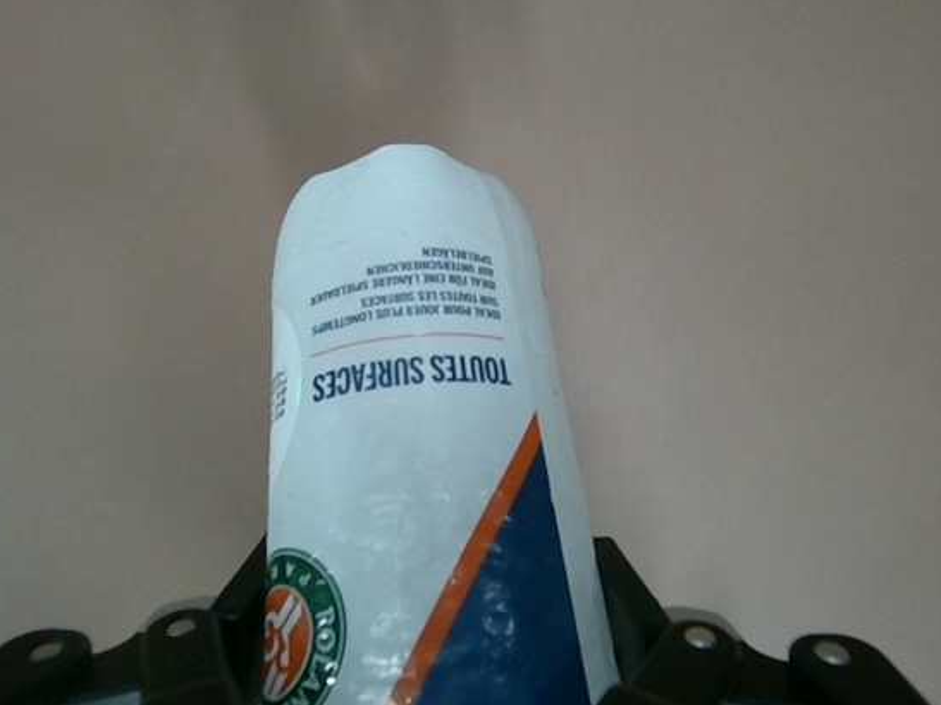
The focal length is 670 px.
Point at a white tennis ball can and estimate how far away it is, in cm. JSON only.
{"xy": [436, 607], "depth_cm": 10.6}
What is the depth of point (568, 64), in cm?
29.3
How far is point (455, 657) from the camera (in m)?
0.103
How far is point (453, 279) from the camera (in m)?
0.134
